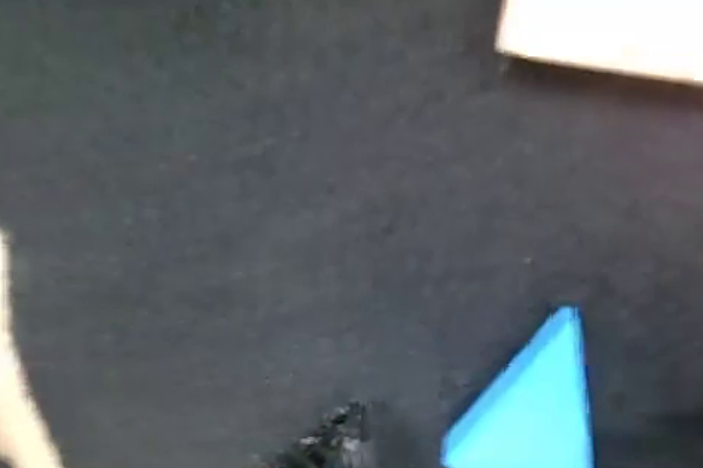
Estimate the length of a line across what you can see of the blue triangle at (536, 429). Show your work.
True size ≈ 2.7 cm
Edge pixels: (444, 438), (590, 424)
Size in pixels = √((590 − 444)² + (438 − 424)²) = 147 px
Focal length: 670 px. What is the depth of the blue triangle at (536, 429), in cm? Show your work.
Distance from the camera = focal length × true size / size in pixels = 670 × 2.7 / 147 = 12.3 cm
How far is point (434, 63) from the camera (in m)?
0.098
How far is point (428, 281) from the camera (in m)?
0.114
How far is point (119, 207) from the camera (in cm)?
11.2
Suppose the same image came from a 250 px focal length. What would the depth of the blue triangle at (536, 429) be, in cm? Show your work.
Distance from the camera = focal length × true size / size in pixels = 250 × 2.7 / 147 = 4.6 cm
